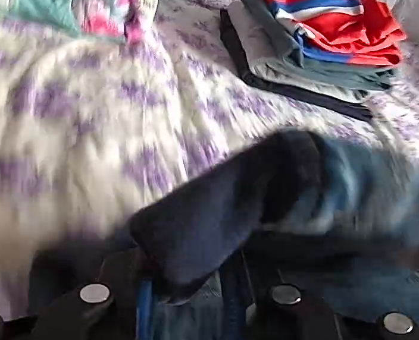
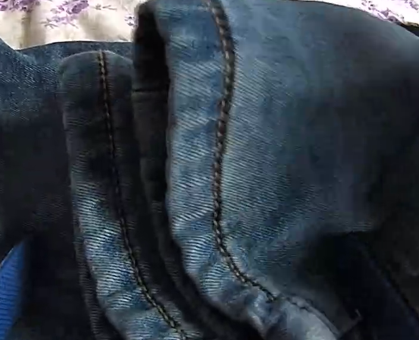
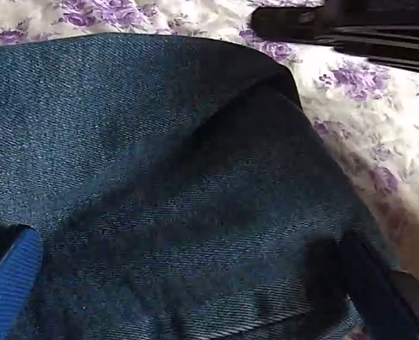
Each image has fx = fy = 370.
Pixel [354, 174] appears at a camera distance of 0.169 m.
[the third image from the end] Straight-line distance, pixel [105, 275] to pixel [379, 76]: 0.569 m.
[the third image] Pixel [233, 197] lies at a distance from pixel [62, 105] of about 0.064 m.
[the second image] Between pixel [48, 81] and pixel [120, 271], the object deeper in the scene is pixel [48, 81].
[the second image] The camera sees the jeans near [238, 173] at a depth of 0.090 m.
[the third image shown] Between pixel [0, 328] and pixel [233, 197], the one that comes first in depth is pixel [0, 328].
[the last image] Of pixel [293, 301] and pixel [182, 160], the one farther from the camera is pixel [182, 160].
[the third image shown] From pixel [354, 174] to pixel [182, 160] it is 0.090 m.
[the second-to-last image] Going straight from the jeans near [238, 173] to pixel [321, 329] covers 0.044 m.
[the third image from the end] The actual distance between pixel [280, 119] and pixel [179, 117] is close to 0.159 m.
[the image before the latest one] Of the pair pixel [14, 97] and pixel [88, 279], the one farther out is pixel [14, 97].
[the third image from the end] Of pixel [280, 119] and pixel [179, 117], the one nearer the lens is pixel [179, 117].
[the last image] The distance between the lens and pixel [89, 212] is 0.116 m.
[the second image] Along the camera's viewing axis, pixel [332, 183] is 0.106 m out.
